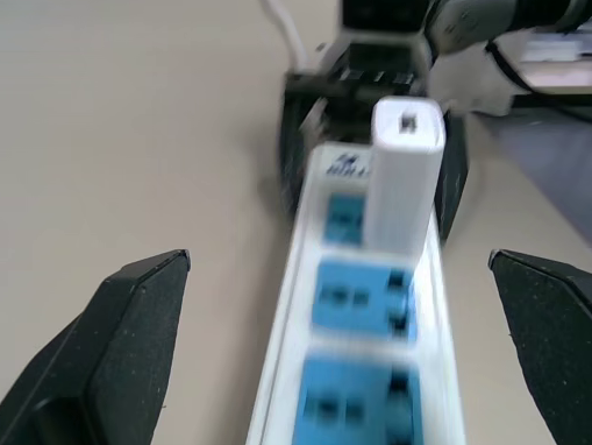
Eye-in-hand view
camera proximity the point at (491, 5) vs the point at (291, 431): point at (291, 431)
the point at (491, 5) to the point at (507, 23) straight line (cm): 2.0
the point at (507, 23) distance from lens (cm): 28.6
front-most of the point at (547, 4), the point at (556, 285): point at (556, 285)
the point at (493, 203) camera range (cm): 26.8
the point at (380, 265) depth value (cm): 16.5
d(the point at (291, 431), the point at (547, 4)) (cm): 29.3
